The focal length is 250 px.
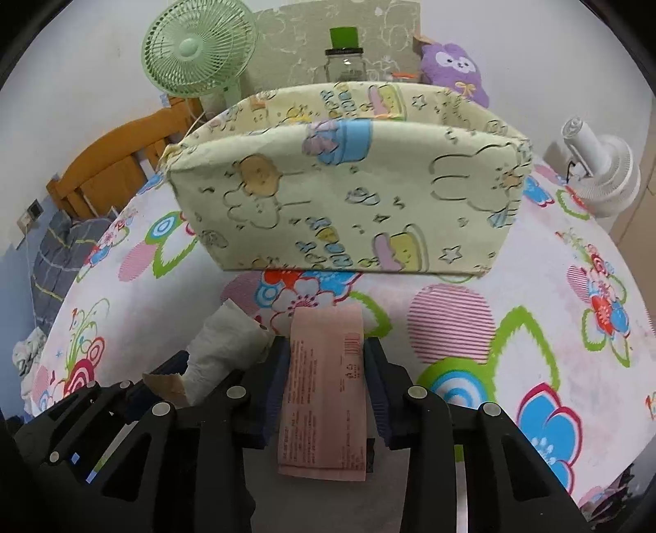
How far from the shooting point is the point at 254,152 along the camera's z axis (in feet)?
0.315

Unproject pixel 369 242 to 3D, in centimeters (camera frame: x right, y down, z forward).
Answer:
(2.4, -2.1, 13.6)

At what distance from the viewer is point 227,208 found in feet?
0.401

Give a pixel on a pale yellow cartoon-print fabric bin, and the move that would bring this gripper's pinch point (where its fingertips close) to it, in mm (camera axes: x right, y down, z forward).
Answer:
(345,193), offset (8, -77, -16)

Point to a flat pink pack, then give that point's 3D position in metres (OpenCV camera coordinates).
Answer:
(324,394), at (-0.001, 0.052, 0.108)

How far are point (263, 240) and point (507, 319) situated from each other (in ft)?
0.522

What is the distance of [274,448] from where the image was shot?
0.103 meters

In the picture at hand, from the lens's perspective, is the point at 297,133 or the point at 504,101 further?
the point at 504,101

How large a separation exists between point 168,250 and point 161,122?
561mm

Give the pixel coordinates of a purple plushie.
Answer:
(453,70)

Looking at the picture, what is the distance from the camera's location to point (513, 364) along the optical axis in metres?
0.111

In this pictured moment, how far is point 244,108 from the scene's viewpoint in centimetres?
17.6

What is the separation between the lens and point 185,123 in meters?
0.483

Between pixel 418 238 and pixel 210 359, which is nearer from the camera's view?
pixel 210 359

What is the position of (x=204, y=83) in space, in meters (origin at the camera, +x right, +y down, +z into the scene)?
(-0.208, -0.336, 0.295)

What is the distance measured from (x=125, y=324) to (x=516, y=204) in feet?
0.939

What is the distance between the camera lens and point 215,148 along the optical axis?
9.6 centimetres

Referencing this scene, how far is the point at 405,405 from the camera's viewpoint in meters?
0.073

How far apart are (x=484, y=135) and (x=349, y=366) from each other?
0.122 meters
